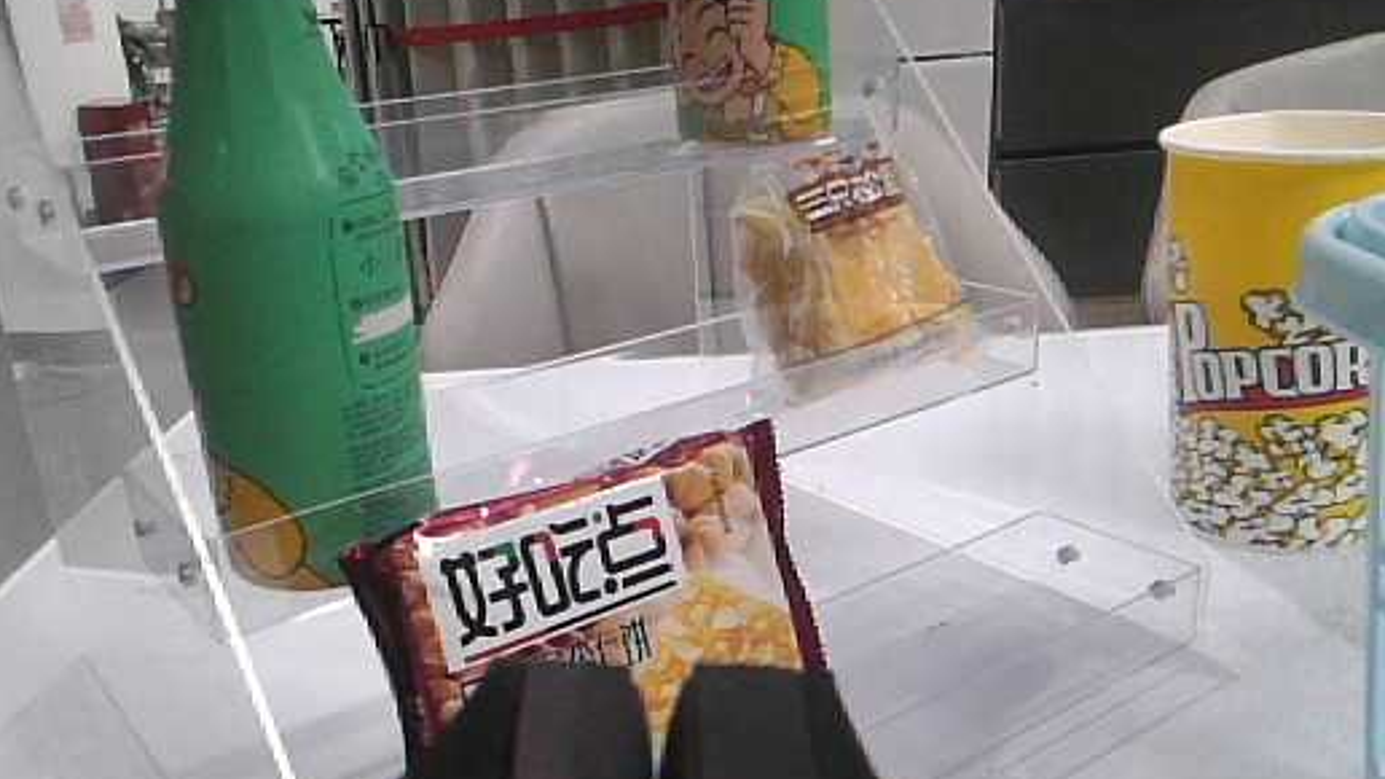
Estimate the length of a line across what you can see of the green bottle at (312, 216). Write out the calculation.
Actual size ≈ 6.4 cm
Endpoints: (163, 245), (398, 200)
Size in the image = √((398 − 163)² + (245 − 200)²) = 239 px
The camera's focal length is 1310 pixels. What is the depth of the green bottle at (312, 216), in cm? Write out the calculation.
Depth = focal length × actual size ÷ size in the image = 1310 × 6.4 ÷ 239 = 35.1 cm
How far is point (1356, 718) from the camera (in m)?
0.465
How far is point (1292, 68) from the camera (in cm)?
112.3
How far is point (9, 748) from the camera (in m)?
0.510
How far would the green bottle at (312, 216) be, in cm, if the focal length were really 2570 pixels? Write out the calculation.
Depth = focal length × actual size ÷ size in the image = 2570 × 6.4 ÷ 239 = 68.8 cm
